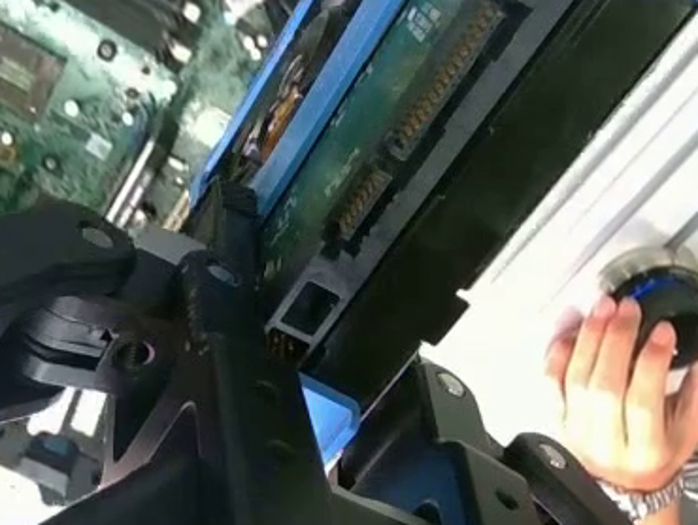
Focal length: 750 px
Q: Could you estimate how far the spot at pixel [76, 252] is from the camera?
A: In this image, the depth of the spot at pixel [76, 252] is roughly 10.1 cm.
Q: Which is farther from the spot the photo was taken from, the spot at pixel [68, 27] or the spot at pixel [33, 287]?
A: From the camera's viewpoint, the farther of the spot at pixel [68, 27] and the spot at pixel [33, 287] is the spot at pixel [68, 27].
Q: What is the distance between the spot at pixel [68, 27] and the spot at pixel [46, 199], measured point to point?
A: The distance separating the spot at pixel [68, 27] and the spot at pixel [46, 199] is roughly 10.2 cm.
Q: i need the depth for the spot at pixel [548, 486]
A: The spot at pixel [548, 486] is at a depth of 11.6 cm.
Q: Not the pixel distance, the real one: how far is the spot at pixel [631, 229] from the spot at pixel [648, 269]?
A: In the real scene, the spot at pixel [631, 229] and the spot at pixel [648, 269] are separated by 2.7 cm, point to point.
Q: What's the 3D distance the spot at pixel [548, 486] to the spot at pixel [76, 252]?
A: A straight line from the spot at pixel [548, 486] to the spot at pixel [76, 252] would be 7.8 cm long.
